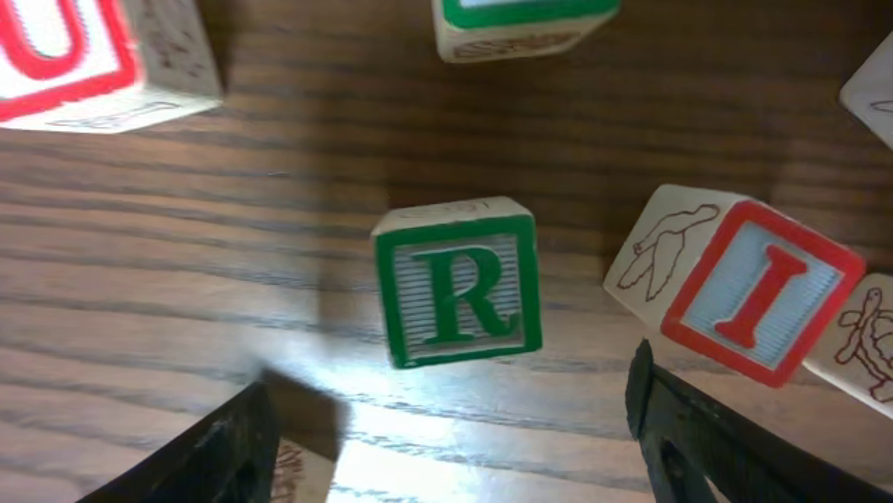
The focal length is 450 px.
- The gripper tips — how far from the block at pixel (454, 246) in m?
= 0.037
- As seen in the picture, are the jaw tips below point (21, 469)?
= no
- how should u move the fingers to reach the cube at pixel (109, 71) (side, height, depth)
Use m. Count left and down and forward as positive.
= [+0.056, -0.067, +0.010]
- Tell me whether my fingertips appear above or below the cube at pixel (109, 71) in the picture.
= below
